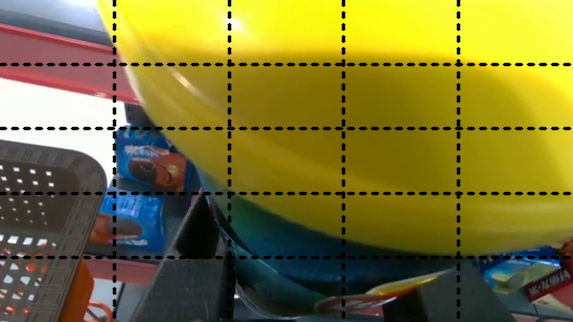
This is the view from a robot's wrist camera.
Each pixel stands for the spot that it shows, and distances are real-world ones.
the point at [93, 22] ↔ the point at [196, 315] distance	10 inches.
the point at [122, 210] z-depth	19 inches.
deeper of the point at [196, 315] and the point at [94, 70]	The point at [94, 70].
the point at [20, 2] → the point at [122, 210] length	12 inches.
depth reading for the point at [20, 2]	10 inches.
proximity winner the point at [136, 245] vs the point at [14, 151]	The point at [14, 151].
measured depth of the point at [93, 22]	10 inches.
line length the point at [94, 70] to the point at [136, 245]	14 inches.
